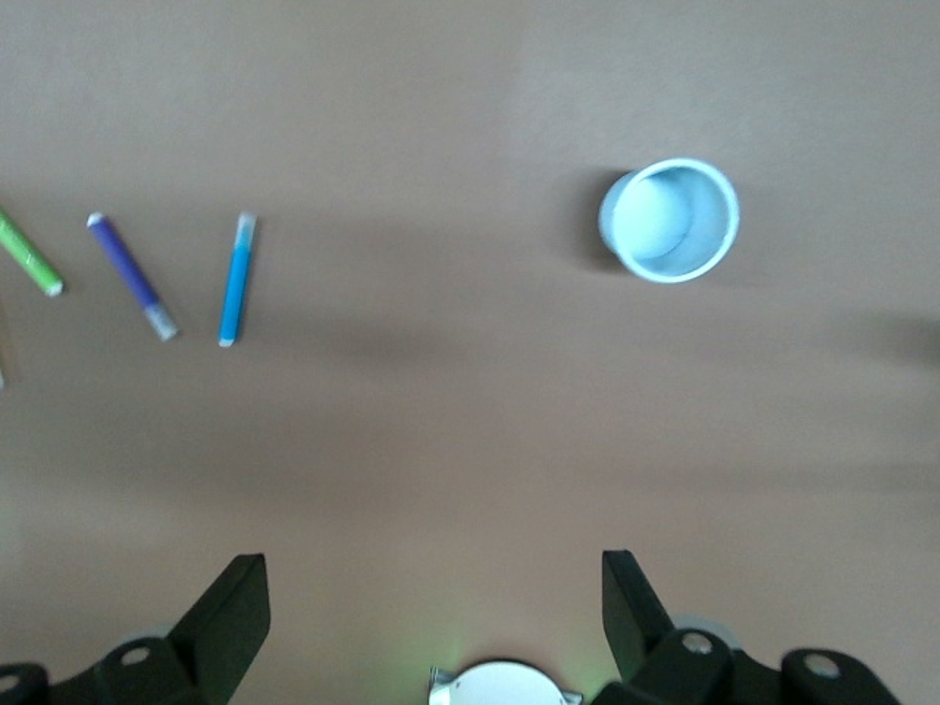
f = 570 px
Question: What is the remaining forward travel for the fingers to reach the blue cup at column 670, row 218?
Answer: 35.7 centimeters.

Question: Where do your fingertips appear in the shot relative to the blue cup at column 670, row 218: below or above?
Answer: The fingertips appear below the blue cup at column 670, row 218 in the shot.

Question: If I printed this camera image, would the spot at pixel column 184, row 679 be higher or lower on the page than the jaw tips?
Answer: The spot at pixel column 184, row 679 is lower in the camera image.

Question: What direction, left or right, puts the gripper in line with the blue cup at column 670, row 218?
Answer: I'm going with right.

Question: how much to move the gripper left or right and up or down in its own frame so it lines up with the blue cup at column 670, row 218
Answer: Move the gripper 18.9 centimeters right and 14.1 centimeters up.

